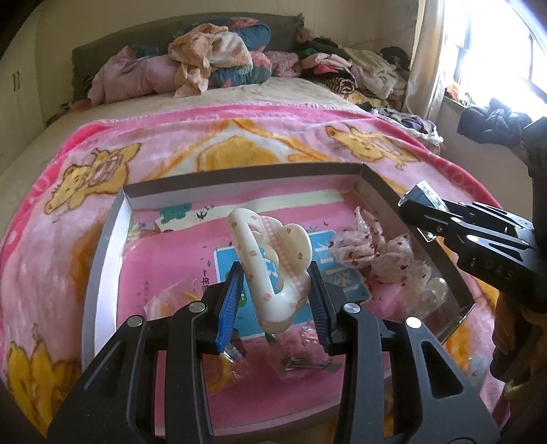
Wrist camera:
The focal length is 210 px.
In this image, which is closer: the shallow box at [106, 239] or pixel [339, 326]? pixel [339, 326]
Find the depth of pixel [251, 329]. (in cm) 13.7 cm
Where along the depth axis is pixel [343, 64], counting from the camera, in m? 1.184 m
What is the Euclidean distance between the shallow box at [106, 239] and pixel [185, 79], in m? 0.905 m
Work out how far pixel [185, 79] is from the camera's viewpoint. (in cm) 73.7 cm
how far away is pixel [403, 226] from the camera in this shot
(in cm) 20.7 cm
